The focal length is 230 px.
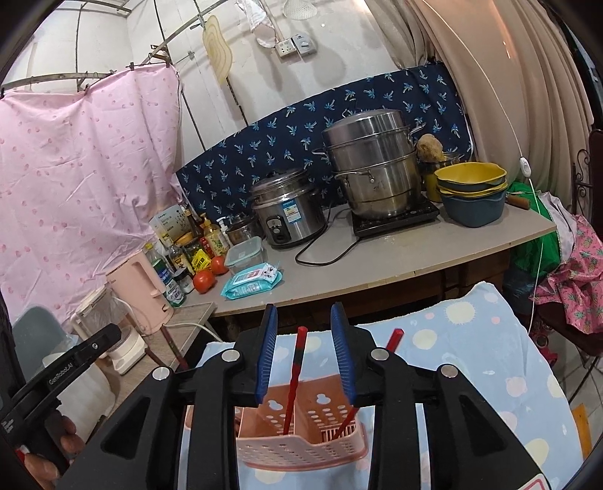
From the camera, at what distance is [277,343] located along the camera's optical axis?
0.479 m

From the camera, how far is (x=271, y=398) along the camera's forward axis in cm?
23.0

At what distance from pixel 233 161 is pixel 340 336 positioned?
3.654 feet

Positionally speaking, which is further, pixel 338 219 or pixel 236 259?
pixel 338 219

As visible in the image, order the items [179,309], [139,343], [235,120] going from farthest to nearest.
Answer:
1. [235,120]
2. [179,309]
3. [139,343]

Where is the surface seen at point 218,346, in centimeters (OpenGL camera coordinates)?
(-21.9, -24.1, -54.2)

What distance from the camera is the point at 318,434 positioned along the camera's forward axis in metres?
0.263

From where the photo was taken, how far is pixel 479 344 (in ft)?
0.938

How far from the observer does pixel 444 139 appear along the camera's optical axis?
29.33 inches

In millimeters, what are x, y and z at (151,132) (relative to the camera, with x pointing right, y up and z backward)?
(-766, 610, -879)

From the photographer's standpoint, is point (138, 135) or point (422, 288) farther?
point (138, 135)

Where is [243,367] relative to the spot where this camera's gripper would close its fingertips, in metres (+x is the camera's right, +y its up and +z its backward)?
(-0.022, -0.004, 0.054)

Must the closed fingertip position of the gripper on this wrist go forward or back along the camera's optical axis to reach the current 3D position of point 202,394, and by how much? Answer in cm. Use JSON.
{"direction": "back", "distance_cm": 7.2}

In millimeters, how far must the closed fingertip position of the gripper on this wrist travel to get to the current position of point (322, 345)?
341

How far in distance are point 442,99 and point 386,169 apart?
1.721 feet

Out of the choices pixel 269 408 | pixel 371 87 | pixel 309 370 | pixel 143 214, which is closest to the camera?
pixel 269 408

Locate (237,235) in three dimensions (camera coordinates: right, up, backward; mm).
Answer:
(-303, 83, -1056)

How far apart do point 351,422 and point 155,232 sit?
113.9cm

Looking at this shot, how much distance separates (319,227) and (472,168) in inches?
23.86

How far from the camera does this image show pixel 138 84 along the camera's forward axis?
0.717m

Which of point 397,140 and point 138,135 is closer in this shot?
point 397,140

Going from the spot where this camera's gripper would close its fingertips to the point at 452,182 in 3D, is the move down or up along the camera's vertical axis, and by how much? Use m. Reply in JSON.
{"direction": "up", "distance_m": 0.223}

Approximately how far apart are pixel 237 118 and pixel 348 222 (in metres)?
0.784

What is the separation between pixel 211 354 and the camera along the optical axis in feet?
1.686

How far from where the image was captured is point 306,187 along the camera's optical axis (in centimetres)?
82.9

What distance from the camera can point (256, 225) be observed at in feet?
3.512

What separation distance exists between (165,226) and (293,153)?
0.708m
